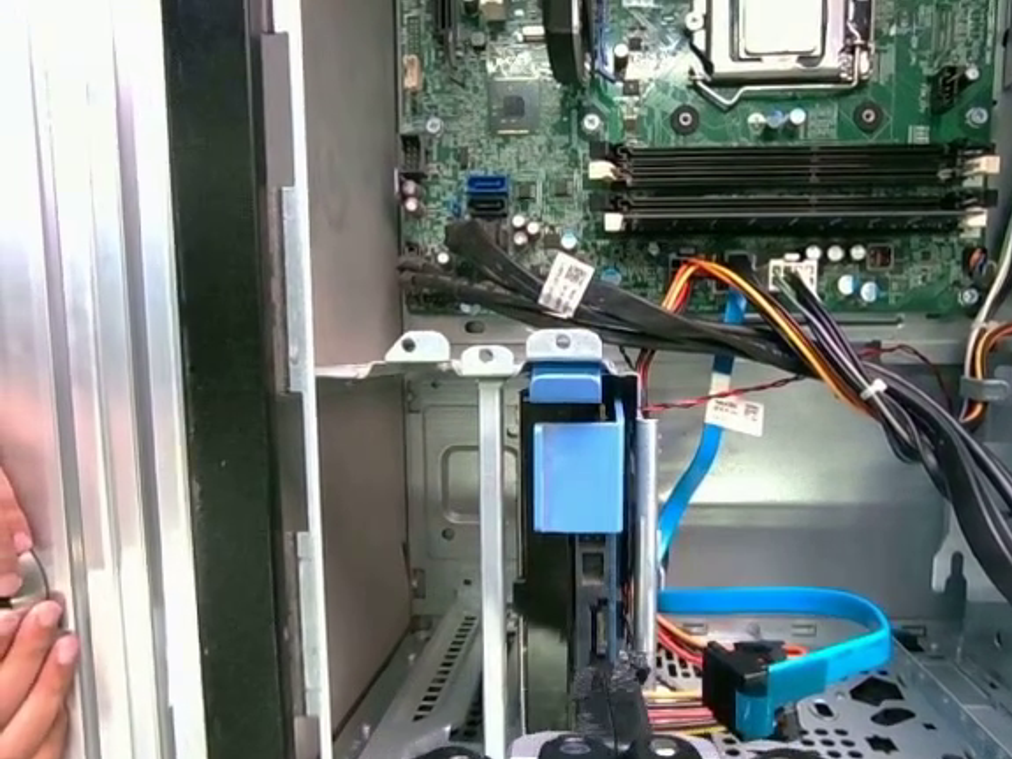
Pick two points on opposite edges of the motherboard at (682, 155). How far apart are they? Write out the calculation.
True size ≈ 23.4 cm
Edges: (402, 155), (993, 155)
Apparent size = 993 − 402 = 591 px
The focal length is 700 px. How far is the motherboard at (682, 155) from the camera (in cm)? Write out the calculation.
Depth = focal length × true size / apparent size = 700 × 23.4 / 591 = 27.7 cm
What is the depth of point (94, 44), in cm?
31.4
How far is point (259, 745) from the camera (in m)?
0.16
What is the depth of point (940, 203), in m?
0.28
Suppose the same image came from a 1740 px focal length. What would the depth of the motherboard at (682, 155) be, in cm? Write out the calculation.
Depth = focal length × true size / apparent size = 1740 × 23.4 / 591 = 68.9 cm
